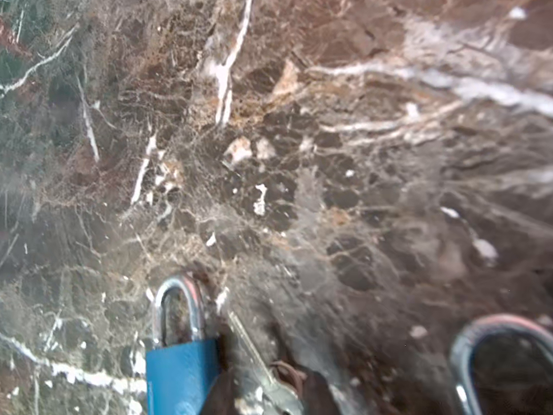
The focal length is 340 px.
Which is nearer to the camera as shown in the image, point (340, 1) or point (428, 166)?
point (428, 166)

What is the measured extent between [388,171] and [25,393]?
0.891ft

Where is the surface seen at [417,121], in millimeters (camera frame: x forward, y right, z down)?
(111, 46, -26)

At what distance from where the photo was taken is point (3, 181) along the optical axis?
1.044 feet

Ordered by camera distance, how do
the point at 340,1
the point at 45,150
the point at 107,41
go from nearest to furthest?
the point at 340,1 < the point at 107,41 < the point at 45,150

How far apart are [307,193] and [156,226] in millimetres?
90

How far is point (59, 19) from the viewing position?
30.2cm

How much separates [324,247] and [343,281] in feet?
0.04

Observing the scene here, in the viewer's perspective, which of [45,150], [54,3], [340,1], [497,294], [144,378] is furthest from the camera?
[54,3]

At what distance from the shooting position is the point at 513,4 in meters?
0.10

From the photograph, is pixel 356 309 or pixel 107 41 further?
pixel 107 41

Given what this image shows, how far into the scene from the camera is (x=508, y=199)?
95 mm

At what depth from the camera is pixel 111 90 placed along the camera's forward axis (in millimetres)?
227

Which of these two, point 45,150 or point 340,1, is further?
point 45,150

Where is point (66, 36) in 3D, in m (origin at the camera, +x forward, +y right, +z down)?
(0.287, -0.184, -0.140)

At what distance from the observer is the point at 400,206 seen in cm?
11.1

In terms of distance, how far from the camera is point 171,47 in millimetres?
195

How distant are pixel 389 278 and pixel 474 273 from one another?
0.077 ft

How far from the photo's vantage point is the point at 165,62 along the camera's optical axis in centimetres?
19.7

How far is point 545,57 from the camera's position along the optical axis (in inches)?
3.73

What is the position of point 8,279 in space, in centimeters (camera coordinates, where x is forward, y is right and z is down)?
(27.4, -22.1, 5.5)

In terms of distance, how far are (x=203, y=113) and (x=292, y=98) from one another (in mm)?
53

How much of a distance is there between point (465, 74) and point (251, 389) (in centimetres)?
12.6
